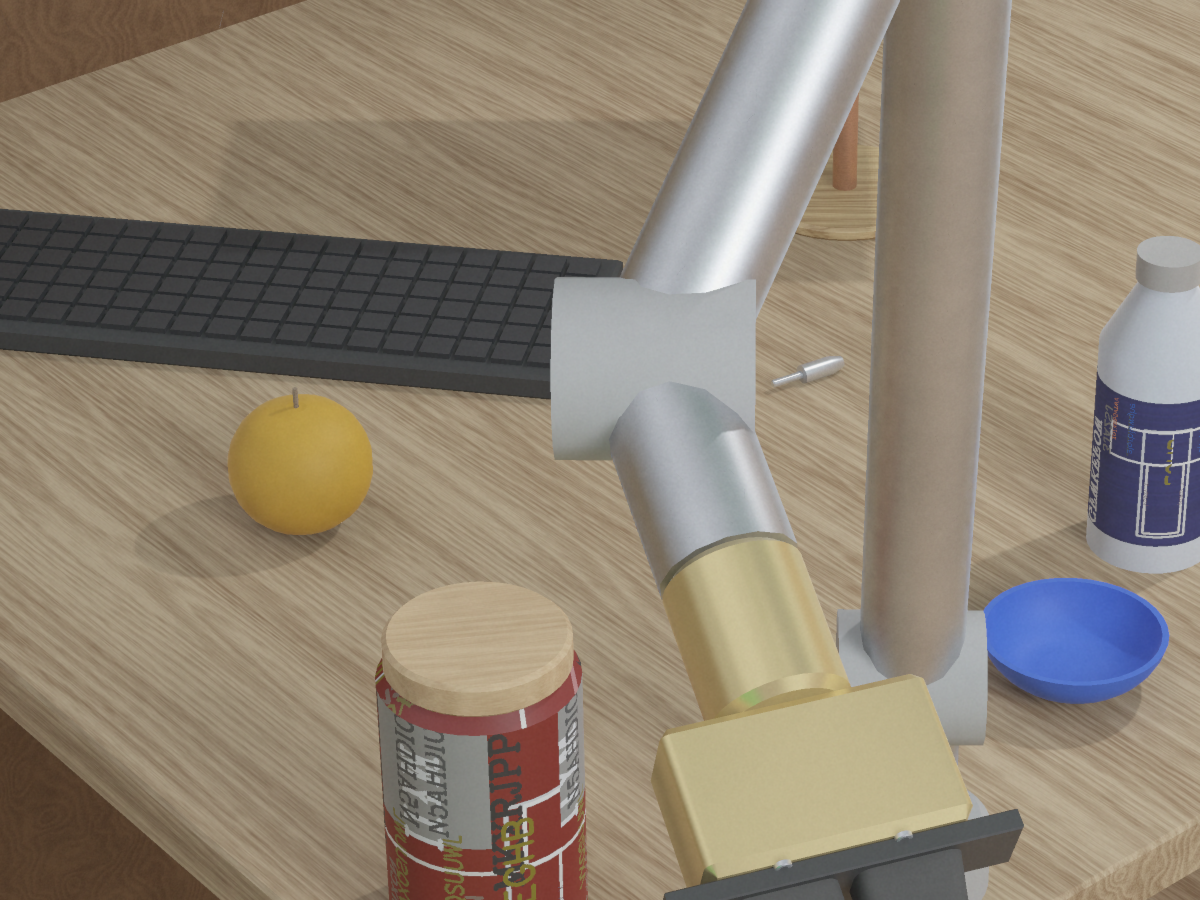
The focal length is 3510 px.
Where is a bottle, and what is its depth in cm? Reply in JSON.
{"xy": [1149, 417], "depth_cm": 159.8}
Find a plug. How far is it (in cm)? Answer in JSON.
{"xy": [812, 370], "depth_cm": 179.1}
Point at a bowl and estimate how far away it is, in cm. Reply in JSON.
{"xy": [1074, 639], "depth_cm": 158.9}
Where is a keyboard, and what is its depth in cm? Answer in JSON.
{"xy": [282, 302], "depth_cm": 184.3}
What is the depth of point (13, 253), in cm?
189.4
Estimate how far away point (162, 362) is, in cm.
182.1
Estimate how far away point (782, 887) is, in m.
0.922
